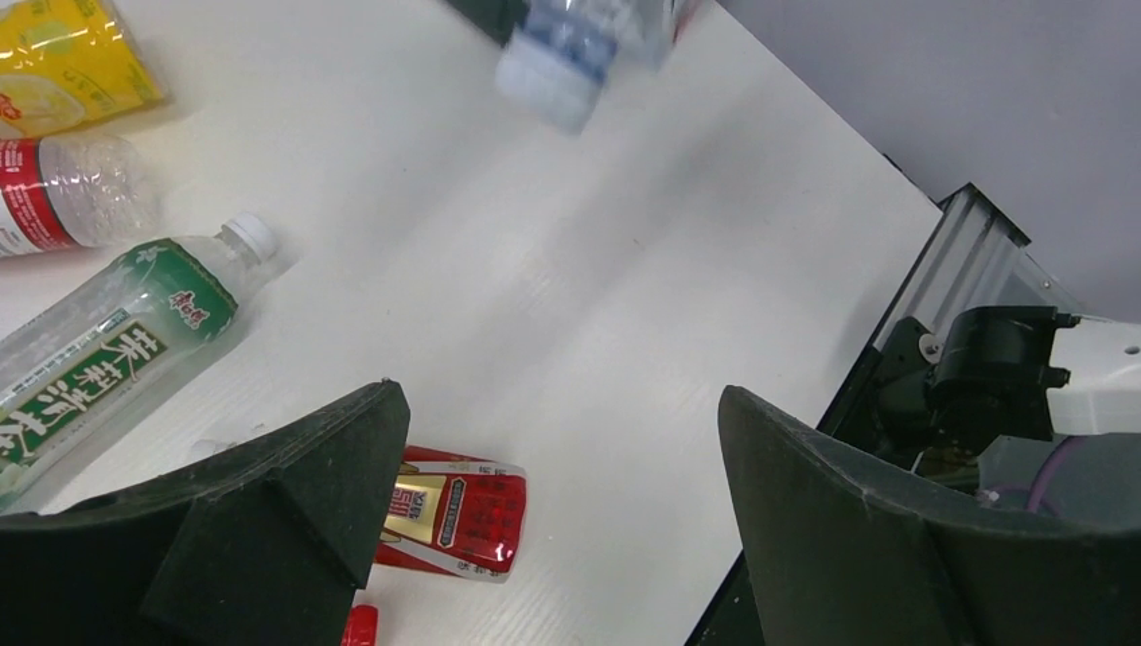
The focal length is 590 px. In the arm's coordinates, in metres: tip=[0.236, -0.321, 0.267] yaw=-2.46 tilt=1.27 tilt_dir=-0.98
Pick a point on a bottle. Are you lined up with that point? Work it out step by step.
Bottle: pixel (93, 350)
Spot straight below the gripper: (469, 480)
Offset right in the image: about -0.195 m
Offset up in the image: about 0.055 m
Image right, in the arm's axes = (cos(yaw), sin(yaw)) = (cos(-2.46), sin(-2.46)) = (-0.777, -0.630)
Image up, in the arm's axes = (-sin(yaw), cos(yaw)) = (0.630, -0.777)
Move = offset right * image right + offset up * image up = -0.195 * (-0.777, -0.630) + 0.055 * (0.630, -0.777) = (0.186, 0.080) m
New position = tip + move = (0.236, -0.321) + (0.186, 0.080) = (0.422, -0.241) m
Length of the move = sqrt(0.186^2 + 0.080^2) = 0.202 m
Lined up (within 0.02 m)? 0.202 >= 0.02, so no
